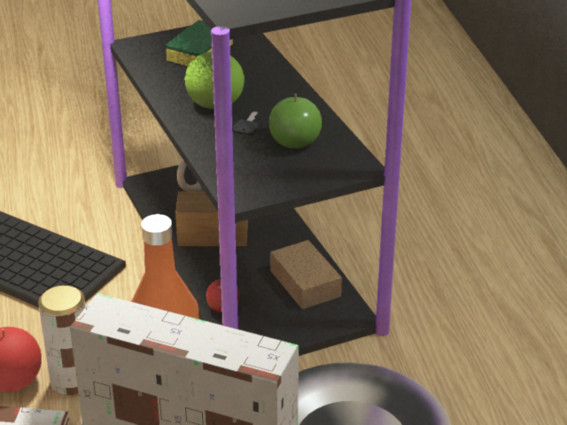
1. How wide does the box @ [306, 274] measure?
A: 0.13 m B: 0.24 m C: 0.06 m
C: 0.06 m
2. how far away is the can from the camera in this shot
A: 1.41 m B: 2.92 m C: 6.05 m
A: 1.41 m
